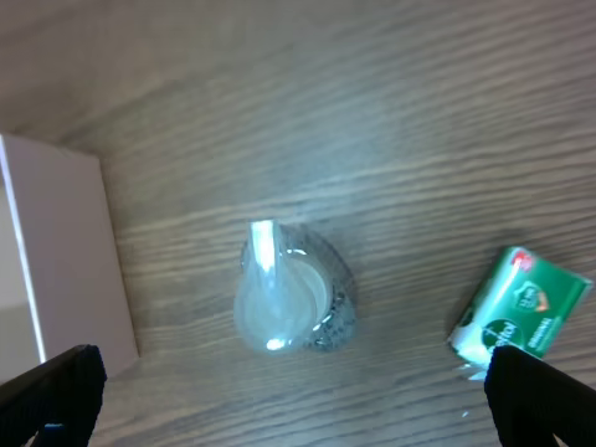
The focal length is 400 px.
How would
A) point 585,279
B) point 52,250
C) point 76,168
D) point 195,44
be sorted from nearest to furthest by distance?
point 52,250, point 585,279, point 76,168, point 195,44

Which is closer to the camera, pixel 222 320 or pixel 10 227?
pixel 222 320

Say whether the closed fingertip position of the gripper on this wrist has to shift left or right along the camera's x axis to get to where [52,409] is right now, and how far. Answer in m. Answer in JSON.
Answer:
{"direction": "left", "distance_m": 0.045}

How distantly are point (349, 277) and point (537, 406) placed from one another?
24.9 cm

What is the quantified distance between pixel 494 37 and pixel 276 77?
17.3cm

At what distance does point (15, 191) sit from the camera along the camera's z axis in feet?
0.845

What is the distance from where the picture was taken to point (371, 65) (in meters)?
0.325

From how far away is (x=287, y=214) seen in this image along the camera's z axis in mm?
334

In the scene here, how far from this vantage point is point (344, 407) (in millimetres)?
326

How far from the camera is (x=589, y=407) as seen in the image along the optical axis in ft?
0.214

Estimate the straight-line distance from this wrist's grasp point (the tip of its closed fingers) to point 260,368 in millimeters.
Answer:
259

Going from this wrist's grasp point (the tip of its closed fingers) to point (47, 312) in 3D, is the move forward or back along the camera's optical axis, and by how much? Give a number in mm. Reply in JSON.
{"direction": "forward", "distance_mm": 161}

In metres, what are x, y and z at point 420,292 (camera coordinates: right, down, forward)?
(0.096, 0.054, 0.318)

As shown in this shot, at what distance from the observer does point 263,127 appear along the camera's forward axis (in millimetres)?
338

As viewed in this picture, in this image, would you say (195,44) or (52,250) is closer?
(52,250)

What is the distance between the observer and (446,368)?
31.5 centimetres

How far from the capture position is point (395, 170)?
32.1cm

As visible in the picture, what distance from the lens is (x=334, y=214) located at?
1.078ft

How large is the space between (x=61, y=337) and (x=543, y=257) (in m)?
0.347

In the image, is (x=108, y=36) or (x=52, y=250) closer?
(x=52, y=250)

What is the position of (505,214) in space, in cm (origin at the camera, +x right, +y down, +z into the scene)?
(15.8, -0.7, 30.9)

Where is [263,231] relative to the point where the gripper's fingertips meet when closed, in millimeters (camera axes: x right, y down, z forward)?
(-12, -31, 72)

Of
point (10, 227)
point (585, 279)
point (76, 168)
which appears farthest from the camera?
point (10, 227)

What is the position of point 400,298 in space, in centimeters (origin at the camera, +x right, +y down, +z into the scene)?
(8.1, 5.9, 32.0)

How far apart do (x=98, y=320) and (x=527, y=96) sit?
0.368 m

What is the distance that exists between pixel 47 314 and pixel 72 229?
0.071 meters

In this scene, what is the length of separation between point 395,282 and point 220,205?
158 mm
